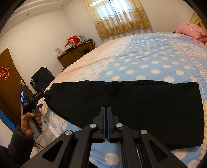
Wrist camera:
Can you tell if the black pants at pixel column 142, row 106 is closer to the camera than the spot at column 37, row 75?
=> Yes.
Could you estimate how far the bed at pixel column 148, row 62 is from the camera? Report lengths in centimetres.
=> 26.4 centimetres.
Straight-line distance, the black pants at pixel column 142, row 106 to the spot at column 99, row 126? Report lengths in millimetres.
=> 100 millimetres.
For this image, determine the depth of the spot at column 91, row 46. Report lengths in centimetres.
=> 228.3 centimetres.
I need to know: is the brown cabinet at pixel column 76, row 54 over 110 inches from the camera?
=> No.
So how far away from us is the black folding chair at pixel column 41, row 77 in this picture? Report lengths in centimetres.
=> 146.4 centimetres.
